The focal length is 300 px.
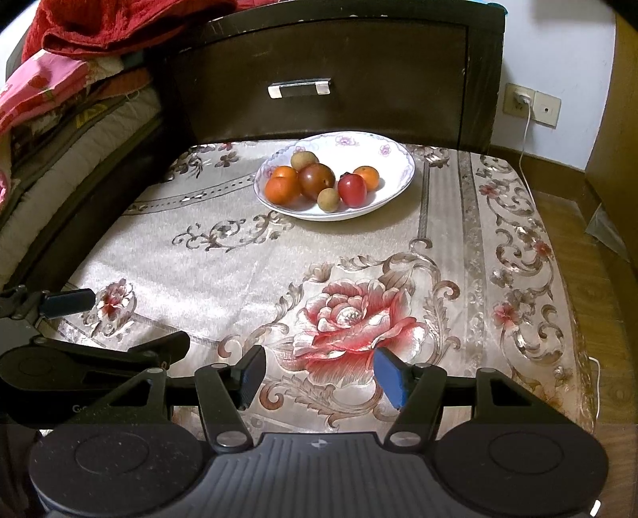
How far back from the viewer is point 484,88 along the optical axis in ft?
0.893

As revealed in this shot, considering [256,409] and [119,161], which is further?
[119,161]

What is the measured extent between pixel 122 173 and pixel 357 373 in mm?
458

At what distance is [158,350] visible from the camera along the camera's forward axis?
0.459 feet

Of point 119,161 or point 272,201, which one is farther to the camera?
point 119,161

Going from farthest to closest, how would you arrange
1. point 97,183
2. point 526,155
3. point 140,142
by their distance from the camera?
1. point 526,155
2. point 140,142
3. point 97,183

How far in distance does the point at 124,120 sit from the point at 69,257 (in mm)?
236

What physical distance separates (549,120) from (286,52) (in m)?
0.701

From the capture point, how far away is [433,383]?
0.080m

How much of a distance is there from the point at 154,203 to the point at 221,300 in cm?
24.4

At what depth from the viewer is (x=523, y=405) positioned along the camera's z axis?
0.203 feet

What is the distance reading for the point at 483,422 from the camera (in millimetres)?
57

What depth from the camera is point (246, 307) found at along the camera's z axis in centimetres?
24.8

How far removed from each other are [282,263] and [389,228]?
0.109m

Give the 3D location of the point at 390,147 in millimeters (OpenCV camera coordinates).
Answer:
(84, -162, 324)

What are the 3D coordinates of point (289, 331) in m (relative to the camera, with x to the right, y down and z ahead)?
(-0.025, 0.039, 0.227)

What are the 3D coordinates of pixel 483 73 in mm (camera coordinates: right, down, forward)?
(201, -258, 257)

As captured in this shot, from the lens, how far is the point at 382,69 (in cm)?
30.2

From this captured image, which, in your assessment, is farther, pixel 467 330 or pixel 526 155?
pixel 526 155

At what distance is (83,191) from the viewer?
0.316 meters

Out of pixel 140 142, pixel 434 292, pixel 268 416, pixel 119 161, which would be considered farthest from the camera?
pixel 140 142

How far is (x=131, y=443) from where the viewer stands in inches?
1.83

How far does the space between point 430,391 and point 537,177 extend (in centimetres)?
90.6
